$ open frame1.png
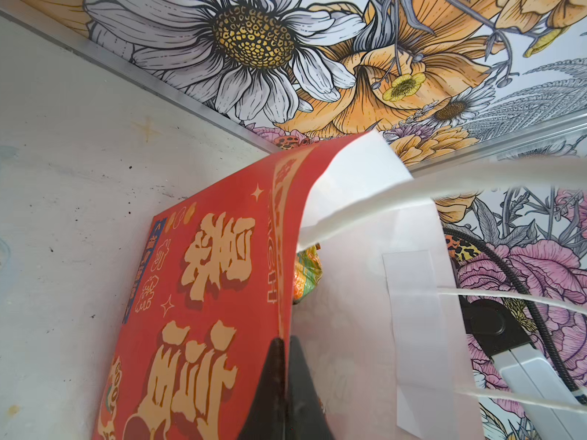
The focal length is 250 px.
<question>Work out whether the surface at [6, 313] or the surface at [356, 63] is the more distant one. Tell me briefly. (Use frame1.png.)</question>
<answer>I'd go with the surface at [356, 63].</answer>
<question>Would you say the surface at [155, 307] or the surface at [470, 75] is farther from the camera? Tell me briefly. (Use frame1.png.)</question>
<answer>the surface at [470, 75]</answer>
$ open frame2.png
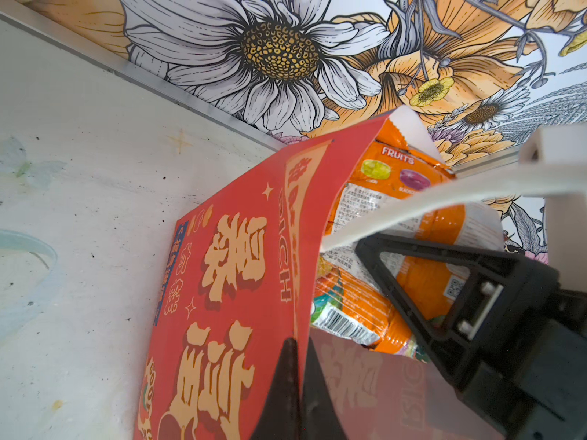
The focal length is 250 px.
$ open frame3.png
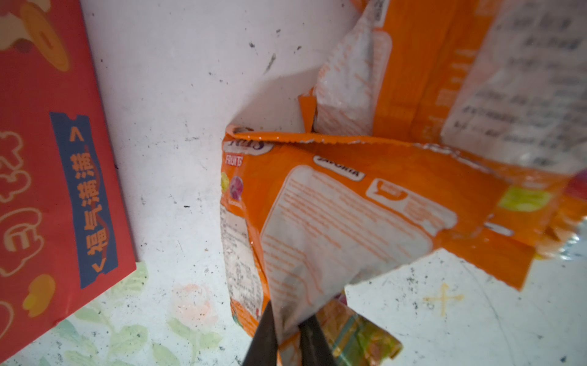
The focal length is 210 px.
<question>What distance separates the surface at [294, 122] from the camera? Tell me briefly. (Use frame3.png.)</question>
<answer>About 12.8 centimetres from the camera.</answer>
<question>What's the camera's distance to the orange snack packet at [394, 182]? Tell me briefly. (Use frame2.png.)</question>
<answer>Depth: 15.0 centimetres.</answer>
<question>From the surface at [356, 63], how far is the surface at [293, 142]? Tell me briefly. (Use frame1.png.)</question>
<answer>21.1 centimetres or so.</answer>
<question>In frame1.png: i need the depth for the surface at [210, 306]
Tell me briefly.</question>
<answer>Roughly 13.0 centimetres.</answer>
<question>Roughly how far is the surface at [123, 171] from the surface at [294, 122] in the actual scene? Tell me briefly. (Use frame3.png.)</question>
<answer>I get 13.4 centimetres.</answer>
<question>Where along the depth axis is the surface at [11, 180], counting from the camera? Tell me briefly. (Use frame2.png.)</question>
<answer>I'd say 21.5 centimetres.</answer>
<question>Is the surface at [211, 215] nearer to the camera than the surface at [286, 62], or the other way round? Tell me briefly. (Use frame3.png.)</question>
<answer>The surface at [286, 62] is closest.</answer>
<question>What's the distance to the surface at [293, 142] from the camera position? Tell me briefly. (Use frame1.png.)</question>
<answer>Roughly 53.9 centimetres.</answer>
